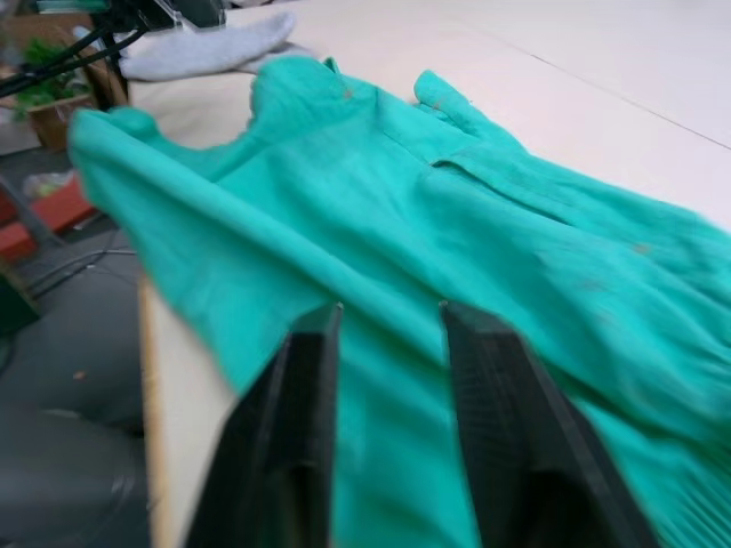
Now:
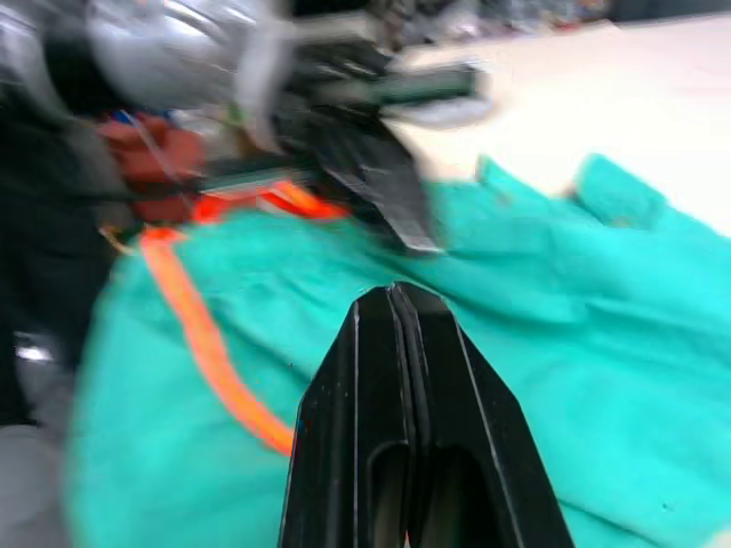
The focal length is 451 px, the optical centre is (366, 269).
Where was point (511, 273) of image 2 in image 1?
[352, 152]
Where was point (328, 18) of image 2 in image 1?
out of view
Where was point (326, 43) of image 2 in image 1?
out of view
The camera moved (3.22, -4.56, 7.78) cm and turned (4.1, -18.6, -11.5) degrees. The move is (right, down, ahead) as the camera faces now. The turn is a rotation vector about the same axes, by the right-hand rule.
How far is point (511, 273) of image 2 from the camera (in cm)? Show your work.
Same point in image 1: (352, 152)
Lens distortion: small
With the camera's turn undone = (352, 152) rotated by (-4.1, 18.6, 11.5) degrees = (522, 195)
Parallax in y = 195 - 273 = -78 px
Pixels from centre = 195 - 269 = -74 px
Depth = (focal length · move down - pixels from centre · move ahead) / parallax = (451 · (-4.56) - (-74) · 7.78) / (-78) = (-2056.56 - (-575.72)) / (-78) = -1480.84 / (-78) = 19.0 cm
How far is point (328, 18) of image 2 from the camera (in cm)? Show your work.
Same point in image 1: out of view, so can't triangulate
Depth ≈ 16.1 cm
